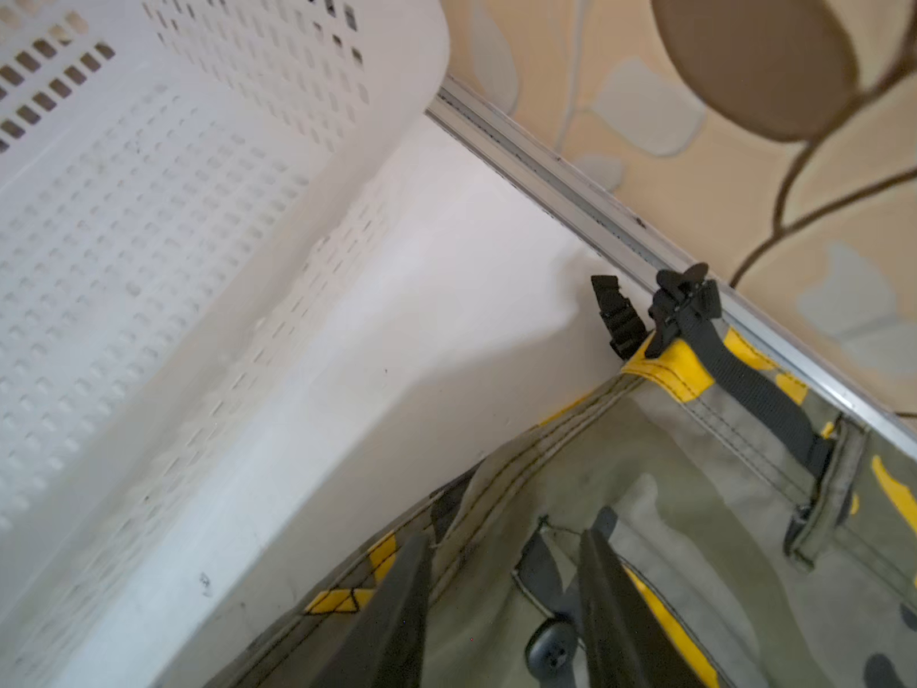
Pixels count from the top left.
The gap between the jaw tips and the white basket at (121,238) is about 26.3 centimeters.
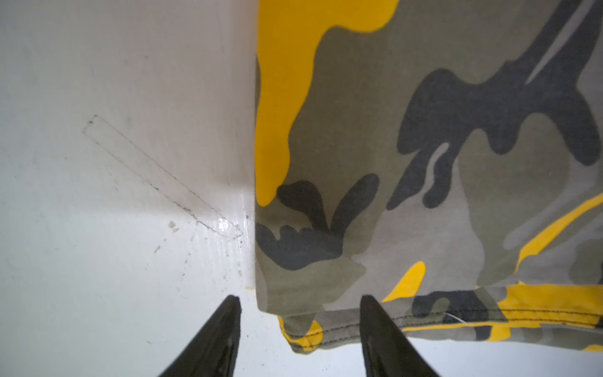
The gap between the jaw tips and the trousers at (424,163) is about 8.2 centimeters.
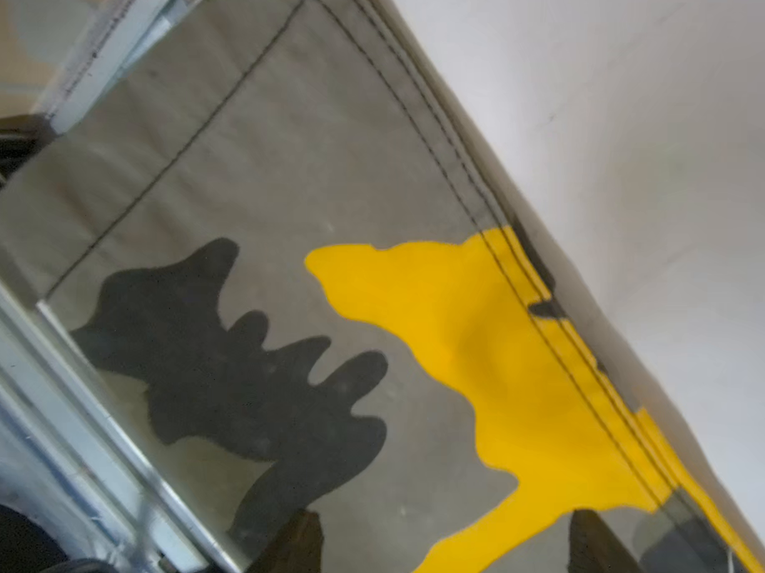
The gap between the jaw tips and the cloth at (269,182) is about 10.3 centimeters.
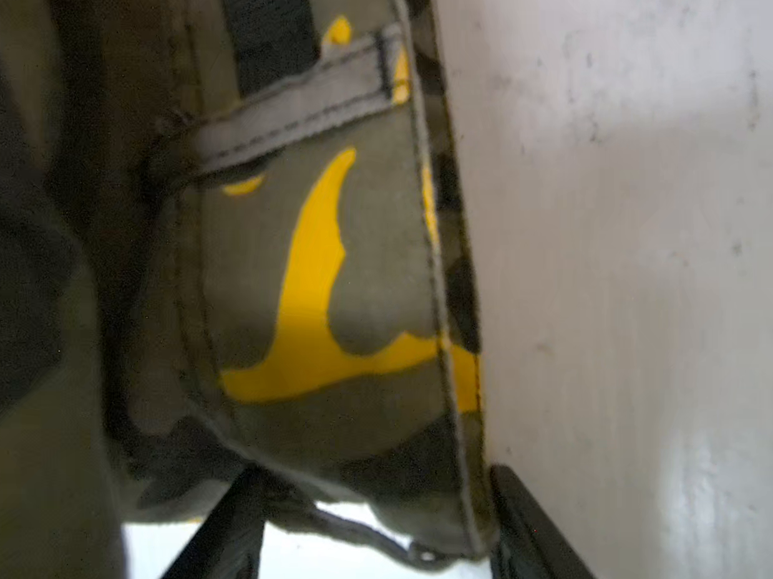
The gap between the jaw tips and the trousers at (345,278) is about 4.9 centimeters.
